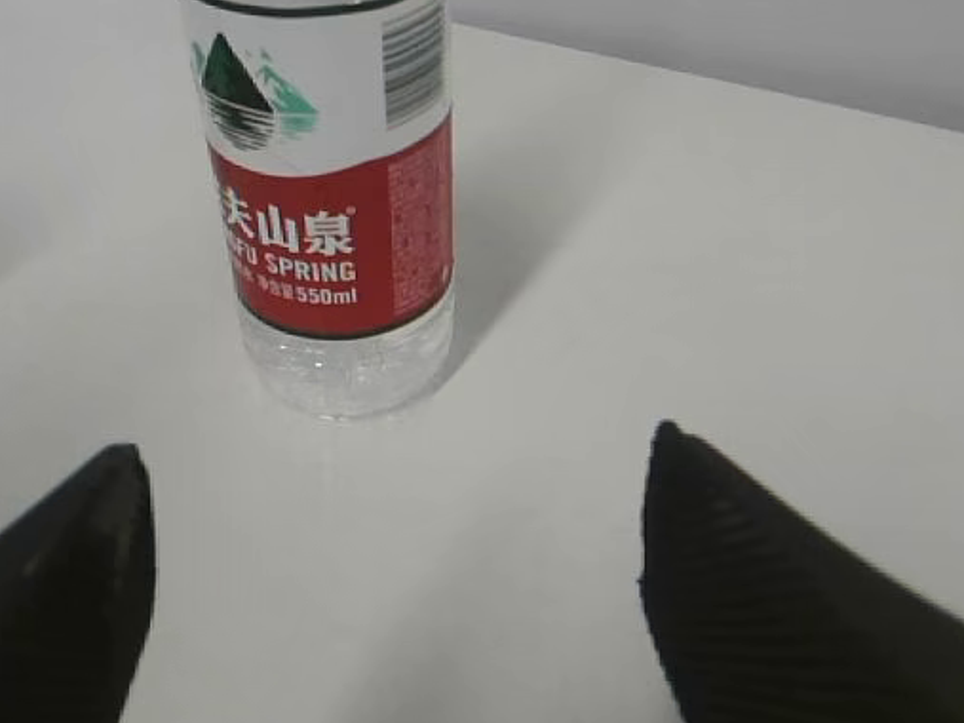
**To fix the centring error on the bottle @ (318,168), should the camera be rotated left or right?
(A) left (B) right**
(A)

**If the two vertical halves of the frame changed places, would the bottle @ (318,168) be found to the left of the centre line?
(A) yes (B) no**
(B)

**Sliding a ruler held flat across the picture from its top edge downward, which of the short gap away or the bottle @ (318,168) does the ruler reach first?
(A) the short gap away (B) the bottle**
(B)

